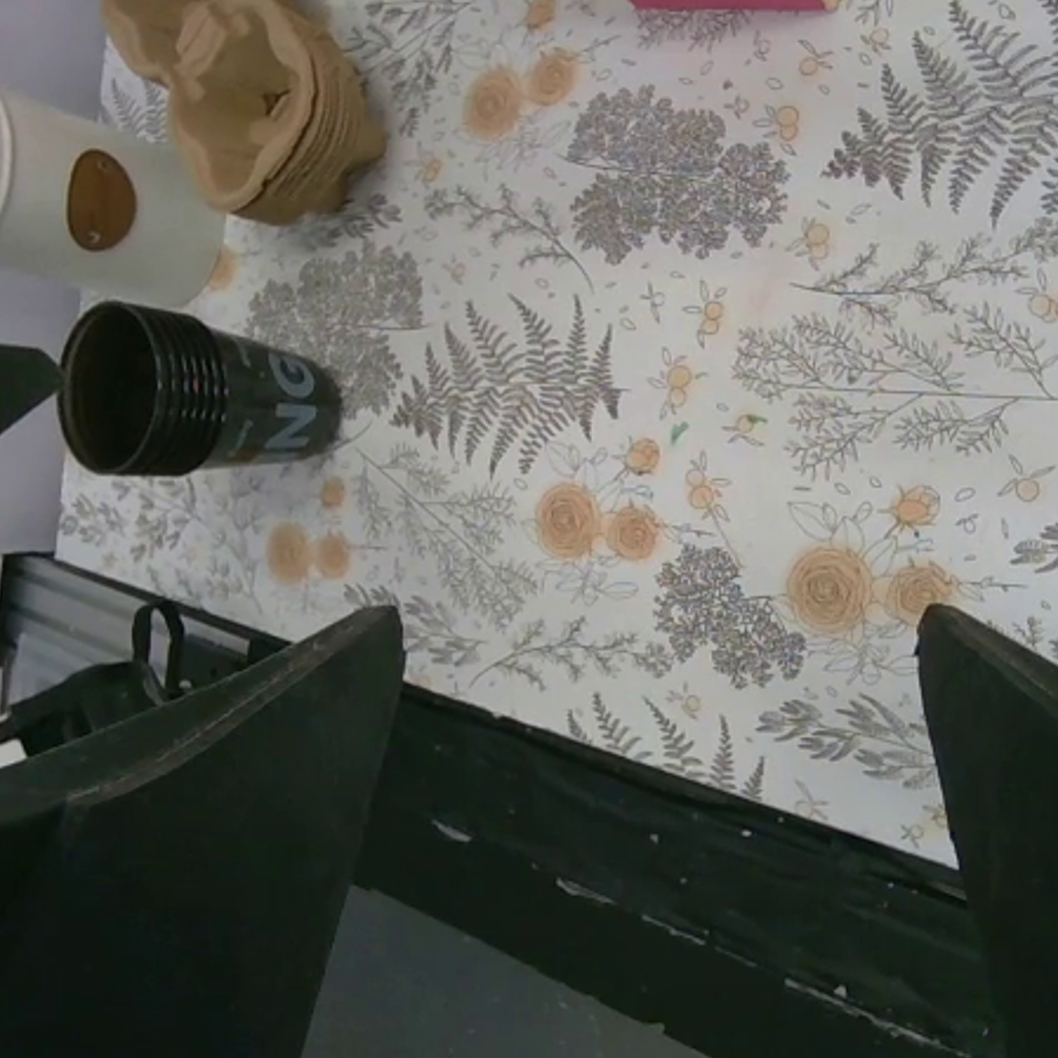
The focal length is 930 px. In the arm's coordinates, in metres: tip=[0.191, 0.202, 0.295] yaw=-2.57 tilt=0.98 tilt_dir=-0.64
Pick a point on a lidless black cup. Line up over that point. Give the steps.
Lidless black cup: pixel (194, 389)
Going straight down, the gripper lands at: (978, 568)
Error right in the picture ≈ -0.361 m
Error up in the picture ≈ 0.087 m
Picture right, in the arm's axes = (cos(yaw), sin(yaw)) = (cos(-2.57), sin(-2.57)) = (-0.841, -0.541)
Picture up, in the arm's axes = (-sin(yaw), cos(yaw)) = (0.541, -0.841)
Move = error right × picture right + error up × picture up = -0.361 × (-0.841, -0.541) + 0.087 × (0.541, -0.841) = (0.351, 0.122) m
Target = tip + move = (0.191, 0.202) + (0.351, 0.122) = (0.542, 0.324) m
Length of the move = √(0.351² + 0.122²) = 0.372 m
Lined up to begin with (within 0.02 m)? 0.372 ≥ 0.02, so no
